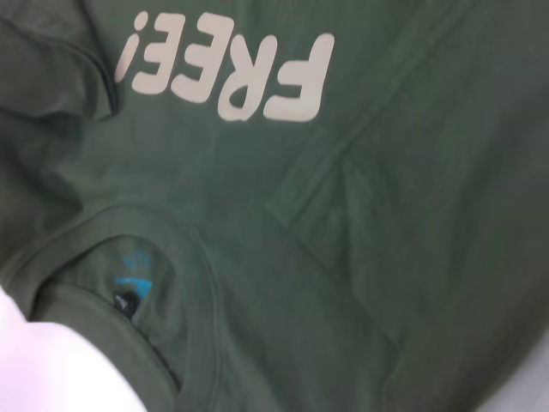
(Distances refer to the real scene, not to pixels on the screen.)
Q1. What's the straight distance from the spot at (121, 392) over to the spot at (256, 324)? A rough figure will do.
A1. Measured in 3D, the distance from the spot at (121, 392) to the spot at (256, 324) is 5 inches.

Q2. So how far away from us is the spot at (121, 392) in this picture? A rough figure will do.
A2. The scene depth at the spot at (121, 392) is 13 inches.

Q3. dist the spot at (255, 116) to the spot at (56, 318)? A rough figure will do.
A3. The distance from the spot at (255, 116) to the spot at (56, 318) is 8 inches.

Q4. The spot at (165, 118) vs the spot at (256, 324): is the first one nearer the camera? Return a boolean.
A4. false

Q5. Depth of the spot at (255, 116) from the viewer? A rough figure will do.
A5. The distance from the camera to the spot at (255, 116) is 11 inches.

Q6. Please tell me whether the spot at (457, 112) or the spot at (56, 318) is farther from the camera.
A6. Of the spot at (457, 112) and the spot at (56, 318), the more distant from the viewpoint is the spot at (56, 318).

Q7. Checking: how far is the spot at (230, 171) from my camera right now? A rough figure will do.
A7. The distance from the camera to the spot at (230, 171) is 11 inches.

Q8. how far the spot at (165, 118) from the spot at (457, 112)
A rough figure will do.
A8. The Euclidean distance from the spot at (165, 118) to the spot at (457, 112) measures 7 inches.

